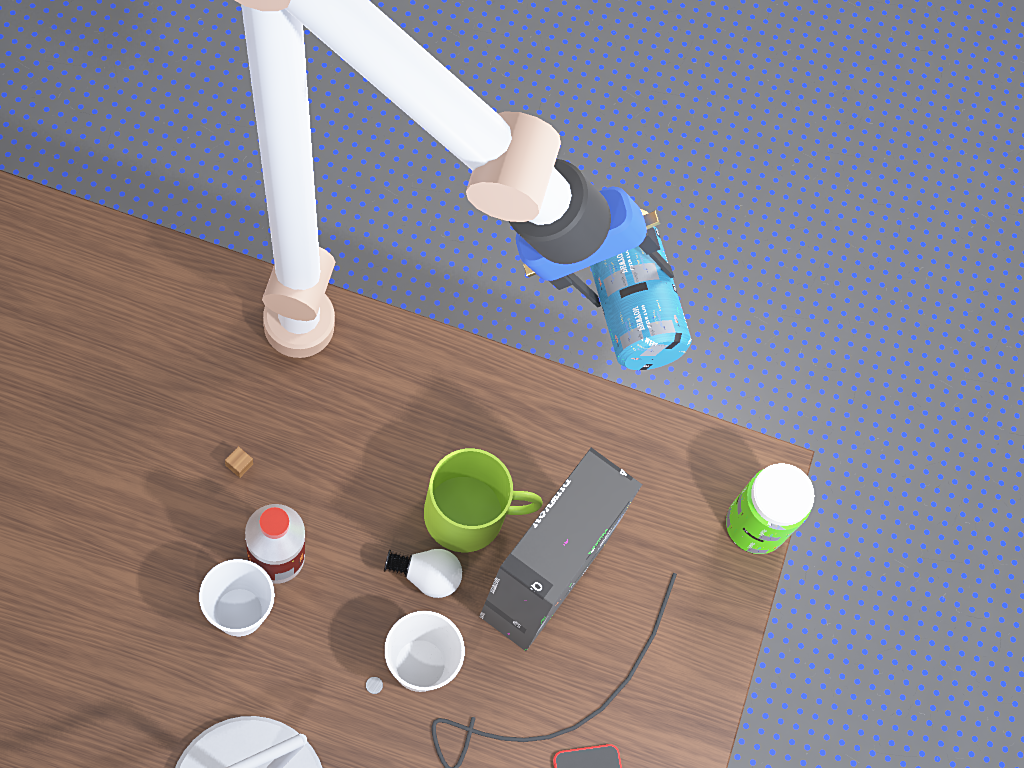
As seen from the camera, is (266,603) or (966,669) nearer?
(266,603)

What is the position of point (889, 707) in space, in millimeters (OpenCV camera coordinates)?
(562, 482, 2645)

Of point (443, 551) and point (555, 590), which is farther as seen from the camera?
point (443, 551)

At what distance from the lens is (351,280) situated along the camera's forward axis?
2785 millimetres

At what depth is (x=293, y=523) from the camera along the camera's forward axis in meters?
1.833

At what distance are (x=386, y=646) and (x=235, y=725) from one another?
18.0cm

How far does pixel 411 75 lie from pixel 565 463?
735 millimetres

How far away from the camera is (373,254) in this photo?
2.805 meters

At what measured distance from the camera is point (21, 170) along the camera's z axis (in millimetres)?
2788

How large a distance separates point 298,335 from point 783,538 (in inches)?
22.93

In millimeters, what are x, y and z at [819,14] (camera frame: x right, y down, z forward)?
(528, -635, 3051)

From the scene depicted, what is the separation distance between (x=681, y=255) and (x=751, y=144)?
0.243 m

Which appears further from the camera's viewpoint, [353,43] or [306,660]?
[306,660]

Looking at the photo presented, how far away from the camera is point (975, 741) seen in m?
2.641

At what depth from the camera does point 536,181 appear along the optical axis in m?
1.401

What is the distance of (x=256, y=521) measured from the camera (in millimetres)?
1830

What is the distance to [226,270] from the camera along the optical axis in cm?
204.4
